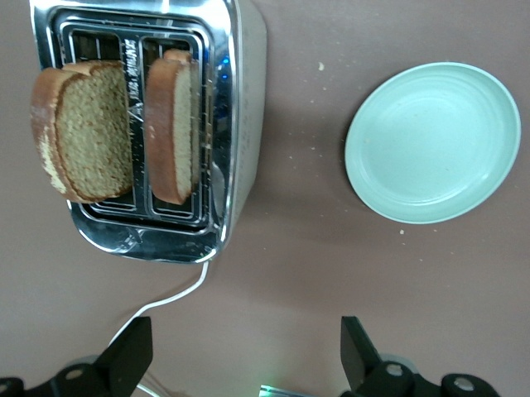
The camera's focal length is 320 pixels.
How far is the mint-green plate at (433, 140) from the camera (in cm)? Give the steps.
True span ≈ 19.8 cm
Opposite edges: (433, 64), (433, 222)
Span in the image = 222 - 64 = 158 px
Depth = focal length * true span / span in the image = 320 * 19.8 / 158 = 40.1 cm
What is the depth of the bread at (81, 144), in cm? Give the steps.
True span ≈ 9.9 cm
Opposite edges: (75, 64), (86, 202)
Span in the image = sqrt((86 - 75)^2 + (202 - 64)^2) = 138 px
Depth = focal length * true span / span in the image = 320 * 9.9 / 138 = 23.0 cm
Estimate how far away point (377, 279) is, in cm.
49.9
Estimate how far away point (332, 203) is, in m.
0.455
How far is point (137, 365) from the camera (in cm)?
13.4
